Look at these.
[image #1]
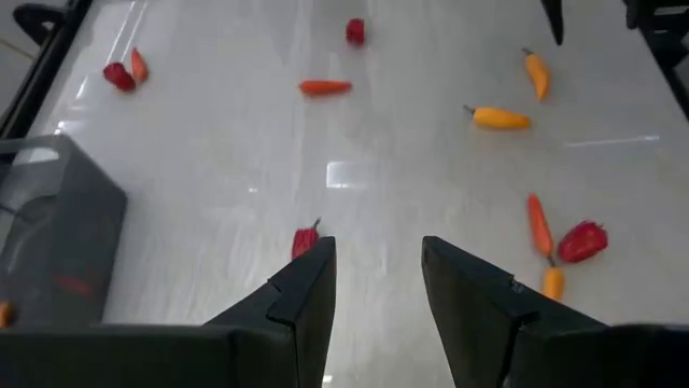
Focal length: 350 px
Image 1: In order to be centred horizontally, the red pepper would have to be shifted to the left.
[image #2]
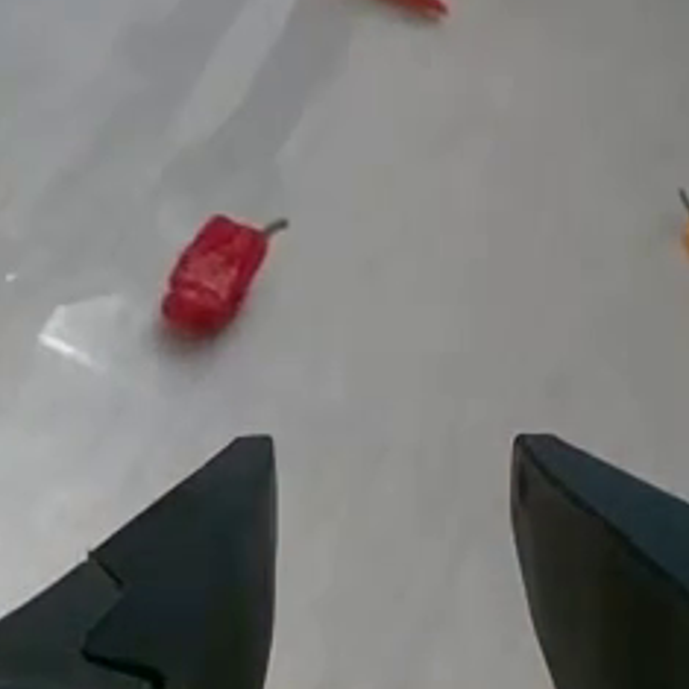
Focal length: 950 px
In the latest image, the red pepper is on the left.
